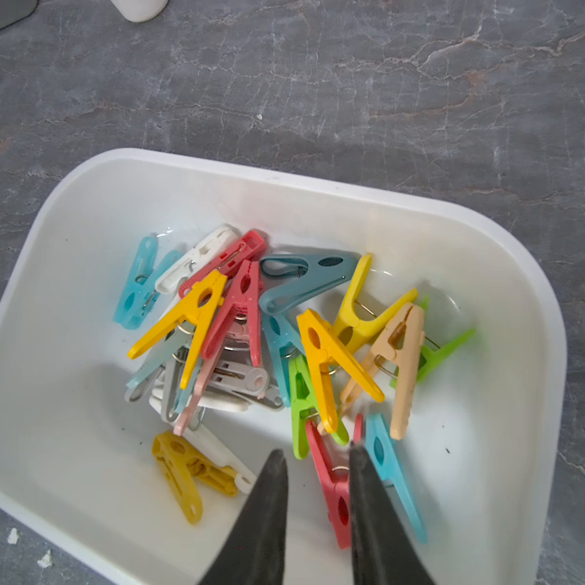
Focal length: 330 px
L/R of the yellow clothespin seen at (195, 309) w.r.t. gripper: left
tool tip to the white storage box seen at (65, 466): 15.0 centimetres
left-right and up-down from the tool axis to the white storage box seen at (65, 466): left: 12.6 centimetres, down: 6.5 centimetres
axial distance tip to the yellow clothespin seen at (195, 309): 8.8 centimetres
